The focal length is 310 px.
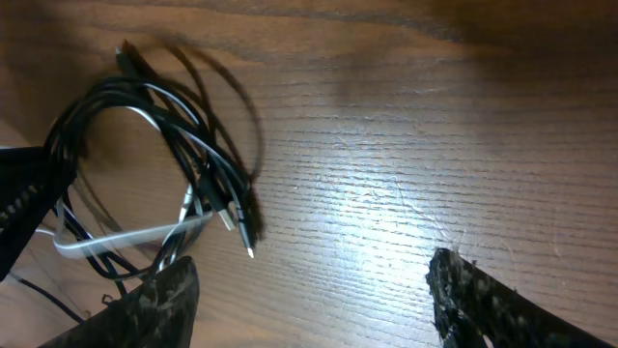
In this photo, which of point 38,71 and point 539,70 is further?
point 38,71

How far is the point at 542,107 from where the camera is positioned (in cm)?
11.5

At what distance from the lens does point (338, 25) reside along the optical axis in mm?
131

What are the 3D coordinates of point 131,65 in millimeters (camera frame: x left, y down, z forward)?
(100, -61, 178)

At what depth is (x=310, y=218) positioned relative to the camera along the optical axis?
0.172 metres

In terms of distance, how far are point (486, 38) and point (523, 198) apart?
0.066 m

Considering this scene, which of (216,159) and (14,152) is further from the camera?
(14,152)

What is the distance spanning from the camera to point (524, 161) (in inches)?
4.87

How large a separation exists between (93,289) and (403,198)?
1.003ft

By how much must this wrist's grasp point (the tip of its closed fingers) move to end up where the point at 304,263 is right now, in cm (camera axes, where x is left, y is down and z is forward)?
(0.1, 1.9, 9.1)

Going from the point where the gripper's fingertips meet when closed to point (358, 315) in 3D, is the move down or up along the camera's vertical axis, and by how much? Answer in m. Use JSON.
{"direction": "down", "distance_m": 0.050}

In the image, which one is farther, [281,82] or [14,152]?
[14,152]

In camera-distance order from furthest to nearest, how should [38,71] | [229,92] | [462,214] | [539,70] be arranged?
[38,71], [229,92], [462,214], [539,70]

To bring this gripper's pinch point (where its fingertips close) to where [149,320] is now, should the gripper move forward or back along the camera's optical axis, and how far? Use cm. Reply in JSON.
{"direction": "back", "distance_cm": 2.5}

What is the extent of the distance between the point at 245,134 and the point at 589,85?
0.144 meters

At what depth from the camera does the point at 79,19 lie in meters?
0.182

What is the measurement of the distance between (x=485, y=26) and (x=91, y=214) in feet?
0.948

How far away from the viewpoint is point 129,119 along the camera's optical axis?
196mm

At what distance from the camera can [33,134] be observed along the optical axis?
240 millimetres

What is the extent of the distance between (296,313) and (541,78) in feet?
0.592

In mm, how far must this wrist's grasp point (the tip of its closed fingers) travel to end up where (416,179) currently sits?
76

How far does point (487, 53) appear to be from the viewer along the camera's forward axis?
0.379ft

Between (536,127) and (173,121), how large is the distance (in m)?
0.169

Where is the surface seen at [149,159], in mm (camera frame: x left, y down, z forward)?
(102, -8, 203)

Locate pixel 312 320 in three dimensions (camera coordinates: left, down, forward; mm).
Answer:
(-4, 95, 201)

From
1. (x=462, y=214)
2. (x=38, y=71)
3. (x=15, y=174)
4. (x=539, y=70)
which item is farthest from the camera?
(x=38, y=71)

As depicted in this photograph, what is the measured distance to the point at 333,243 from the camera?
6.78 inches
